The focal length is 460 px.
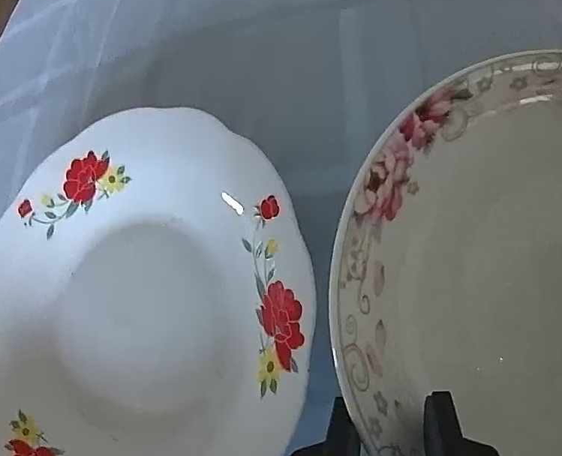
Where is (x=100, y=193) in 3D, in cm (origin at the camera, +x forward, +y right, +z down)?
(20.6, -8.6, -1.8)

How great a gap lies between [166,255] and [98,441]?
8.6cm

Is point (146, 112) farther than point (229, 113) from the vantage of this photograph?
No

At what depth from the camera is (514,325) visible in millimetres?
134

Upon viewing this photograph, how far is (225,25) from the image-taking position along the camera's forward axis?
9.42 inches

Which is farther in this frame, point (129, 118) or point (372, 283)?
point (129, 118)

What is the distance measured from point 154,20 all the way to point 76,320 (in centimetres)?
18.0

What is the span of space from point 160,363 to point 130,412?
2.6 centimetres

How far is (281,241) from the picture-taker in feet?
0.502

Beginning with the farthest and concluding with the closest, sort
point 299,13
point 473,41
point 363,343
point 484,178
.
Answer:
point 299,13 > point 473,41 > point 484,178 > point 363,343

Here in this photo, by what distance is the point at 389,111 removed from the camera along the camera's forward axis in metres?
0.189

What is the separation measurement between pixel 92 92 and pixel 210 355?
178 millimetres

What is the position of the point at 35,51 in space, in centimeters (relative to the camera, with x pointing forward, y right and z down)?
(30.5, -19.7, -13.9)

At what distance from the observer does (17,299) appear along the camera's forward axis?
200mm

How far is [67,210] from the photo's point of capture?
20.8 cm

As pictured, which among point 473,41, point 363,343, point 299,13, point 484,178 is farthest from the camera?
point 299,13

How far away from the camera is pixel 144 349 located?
0.185 meters

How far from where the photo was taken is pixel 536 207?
0.142m

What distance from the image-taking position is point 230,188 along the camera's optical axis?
0.570 feet

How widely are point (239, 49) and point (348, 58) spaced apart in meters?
0.059

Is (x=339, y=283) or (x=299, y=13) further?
(x=299, y=13)

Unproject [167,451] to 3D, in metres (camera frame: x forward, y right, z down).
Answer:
(0.163, -0.048, 0.084)

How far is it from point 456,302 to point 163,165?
0.131 meters
